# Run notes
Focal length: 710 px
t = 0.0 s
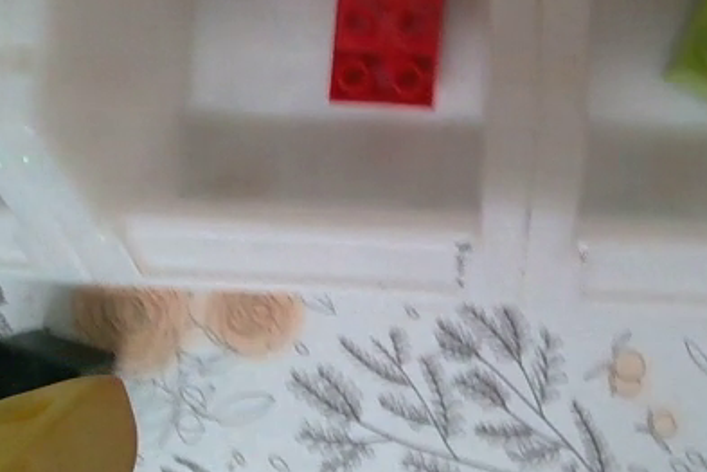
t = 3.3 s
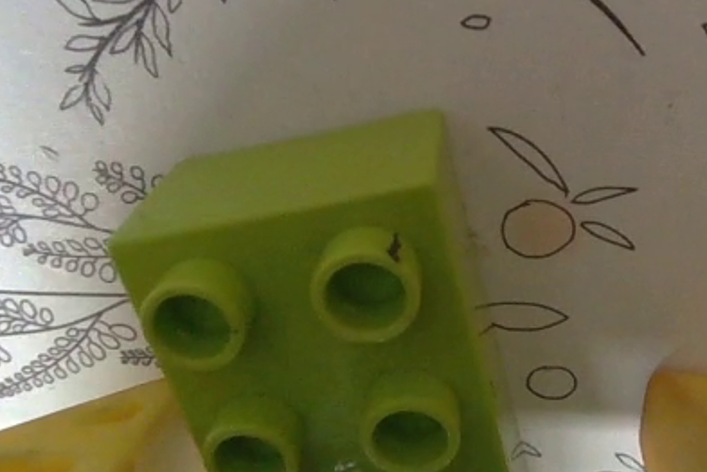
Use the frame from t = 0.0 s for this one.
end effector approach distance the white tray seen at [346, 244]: 0.09 meters
